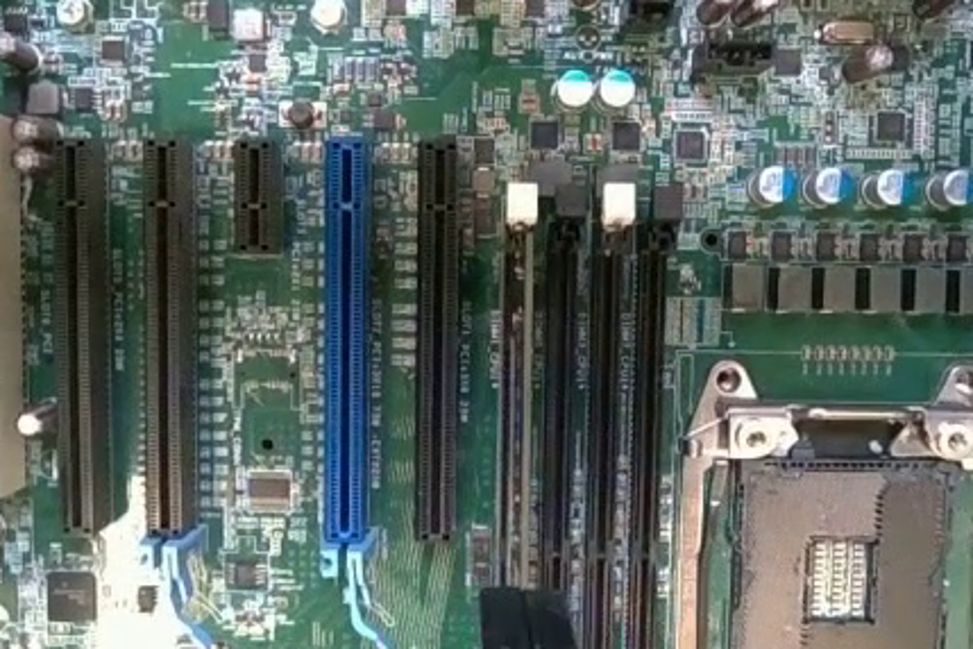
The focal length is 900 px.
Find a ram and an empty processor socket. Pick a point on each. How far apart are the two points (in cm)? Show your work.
Ram: at (518, 445), depth ≈ 20.8 cm
Empty processor socket: at (847, 570), depth ≈ 20.9 cm
Difference in the image plane ≈ 8.3 cm
Depth difference = 20.9 - 20.8 = 0.1 cm
Straight-line distance = √(difference in the image plane² + depth difference²) = √(8.3² + 0.1²) = 8.3 cm
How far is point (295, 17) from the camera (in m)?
0.204
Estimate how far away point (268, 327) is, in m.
0.209
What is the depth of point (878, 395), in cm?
20.8
